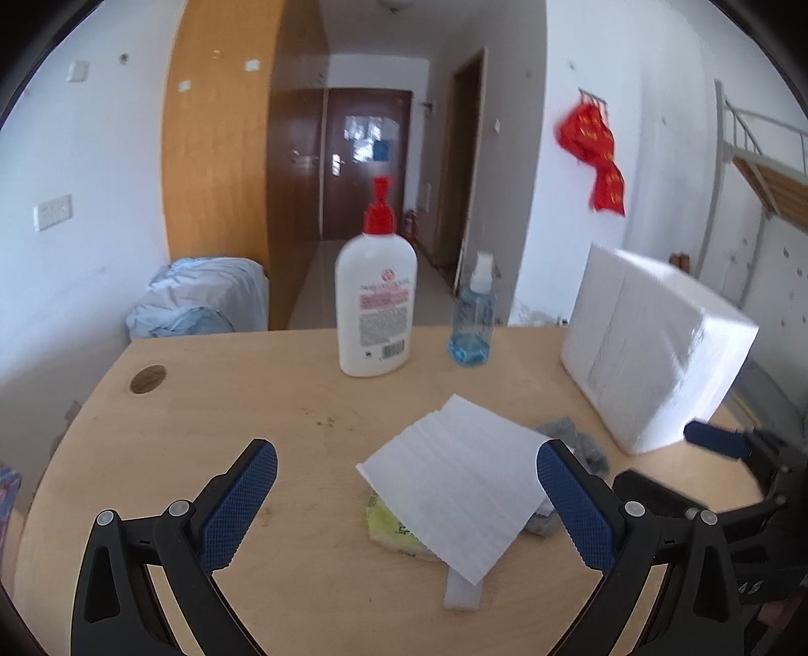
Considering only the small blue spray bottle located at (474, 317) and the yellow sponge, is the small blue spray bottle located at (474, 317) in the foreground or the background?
The background
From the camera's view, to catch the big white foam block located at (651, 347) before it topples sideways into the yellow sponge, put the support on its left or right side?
Left
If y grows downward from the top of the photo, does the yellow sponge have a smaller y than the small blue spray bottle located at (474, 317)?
No
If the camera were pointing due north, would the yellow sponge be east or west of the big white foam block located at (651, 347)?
West
